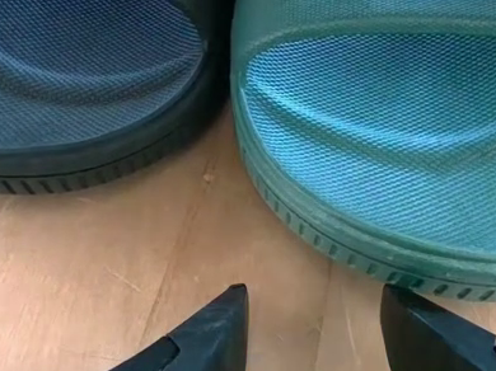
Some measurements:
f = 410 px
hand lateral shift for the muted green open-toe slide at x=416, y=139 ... right 2.9 cm
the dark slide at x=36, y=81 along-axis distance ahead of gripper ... 3.2 cm
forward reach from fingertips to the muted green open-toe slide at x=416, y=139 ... 1.3 cm
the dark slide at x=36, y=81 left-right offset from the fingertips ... left 7.9 cm
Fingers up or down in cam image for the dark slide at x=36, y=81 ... up
